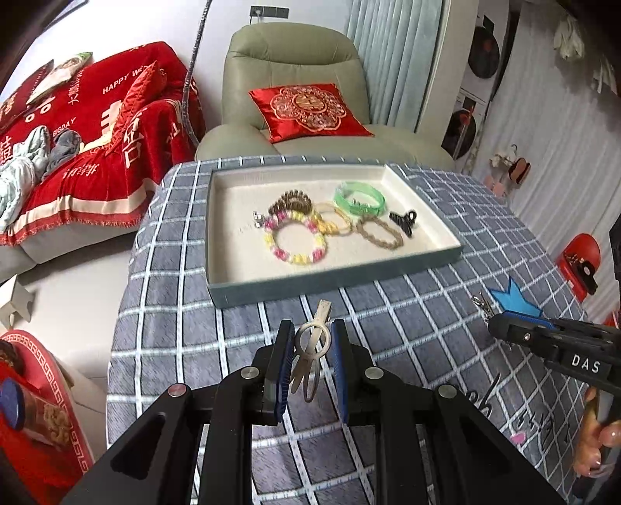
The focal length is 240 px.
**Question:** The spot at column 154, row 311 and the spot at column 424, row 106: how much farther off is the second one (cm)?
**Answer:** 79.6 centimeters

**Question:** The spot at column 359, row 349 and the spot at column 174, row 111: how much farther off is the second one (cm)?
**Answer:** 47.3 centimeters

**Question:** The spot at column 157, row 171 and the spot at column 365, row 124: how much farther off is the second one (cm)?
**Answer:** 45.2 centimeters

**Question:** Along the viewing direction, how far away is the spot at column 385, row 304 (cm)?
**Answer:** 22.4 centimeters

